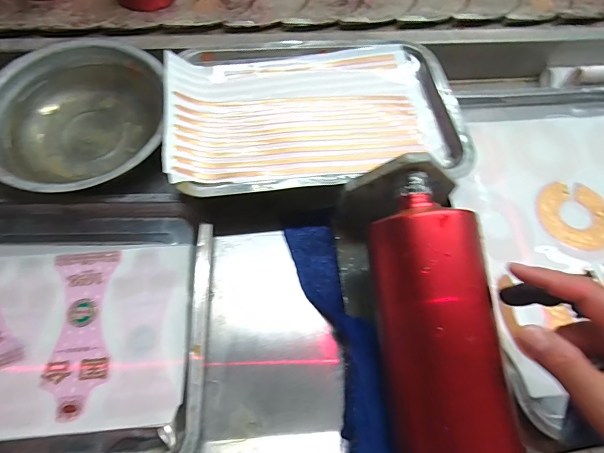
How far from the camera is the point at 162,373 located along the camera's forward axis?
31.9cm

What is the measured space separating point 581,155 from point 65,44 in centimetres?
64.3

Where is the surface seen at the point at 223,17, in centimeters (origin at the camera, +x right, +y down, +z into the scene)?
(-10.4, -27.6, 48.3)

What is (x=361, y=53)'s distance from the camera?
441mm

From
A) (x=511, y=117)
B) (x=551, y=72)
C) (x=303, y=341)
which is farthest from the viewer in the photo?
(x=551, y=72)

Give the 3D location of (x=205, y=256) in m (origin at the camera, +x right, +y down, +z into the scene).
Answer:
(-0.095, 0.030, 0.358)

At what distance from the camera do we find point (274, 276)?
0.378 metres

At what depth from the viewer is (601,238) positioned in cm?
42.3

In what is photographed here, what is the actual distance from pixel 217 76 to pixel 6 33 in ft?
0.924

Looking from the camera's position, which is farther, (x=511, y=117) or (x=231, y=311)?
(x=511, y=117)

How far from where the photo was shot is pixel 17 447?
0.959ft

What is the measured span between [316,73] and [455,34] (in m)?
0.203

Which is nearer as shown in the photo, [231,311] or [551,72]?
[231,311]

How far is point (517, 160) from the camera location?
0.466 meters

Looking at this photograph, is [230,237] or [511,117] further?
[511,117]

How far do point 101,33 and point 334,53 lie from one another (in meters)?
0.295

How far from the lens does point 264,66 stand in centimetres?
42.8

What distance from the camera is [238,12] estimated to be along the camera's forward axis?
49.2 cm

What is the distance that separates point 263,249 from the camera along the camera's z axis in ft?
1.277

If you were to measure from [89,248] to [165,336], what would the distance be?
128mm

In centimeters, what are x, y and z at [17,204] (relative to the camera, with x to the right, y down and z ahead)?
(-28.4, -2.1, 35.4)

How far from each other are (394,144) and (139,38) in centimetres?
33.3

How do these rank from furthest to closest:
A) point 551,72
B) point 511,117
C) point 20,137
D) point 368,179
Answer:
point 551,72
point 511,117
point 20,137
point 368,179
